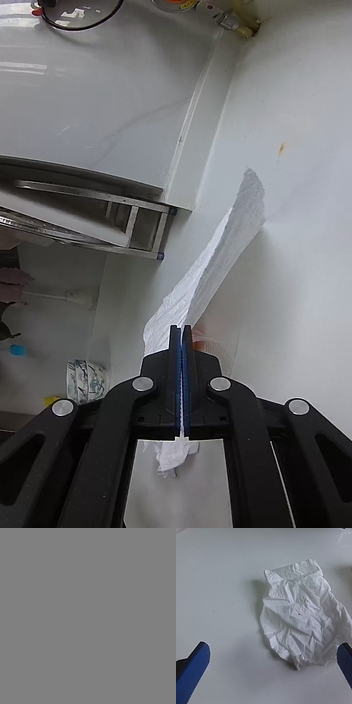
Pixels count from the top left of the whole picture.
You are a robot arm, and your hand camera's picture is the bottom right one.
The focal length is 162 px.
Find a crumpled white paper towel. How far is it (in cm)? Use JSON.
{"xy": [305, 617], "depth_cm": 19.4}
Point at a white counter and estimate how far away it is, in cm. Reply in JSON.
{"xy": [195, 585], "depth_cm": 22.6}
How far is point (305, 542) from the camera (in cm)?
28.7
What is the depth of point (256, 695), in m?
0.158
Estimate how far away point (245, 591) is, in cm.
22.5
